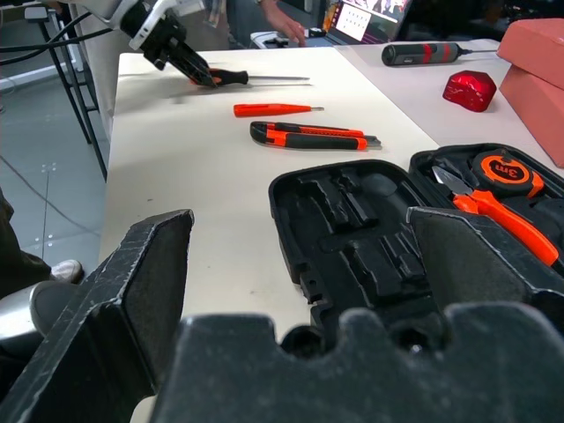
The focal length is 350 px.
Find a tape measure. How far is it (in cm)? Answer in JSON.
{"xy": [504, 175], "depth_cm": 33.3}
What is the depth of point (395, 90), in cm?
53.3
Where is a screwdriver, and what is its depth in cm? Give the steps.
Pixel: (270, 109)
Edges: (233, 110), (323, 108)
Size in pixels = sqrt((323 - 233)^2 + (110 - 108)^2) = 90 px
Physical size ≈ 12.0 cm
Distance from the camera = focal length * physical size / size in pixels = 350 * 12.0 / 90 = 46.7 cm
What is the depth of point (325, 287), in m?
0.239
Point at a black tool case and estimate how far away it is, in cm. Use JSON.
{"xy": [351, 248], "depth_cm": 27.0}
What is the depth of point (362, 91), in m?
0.522
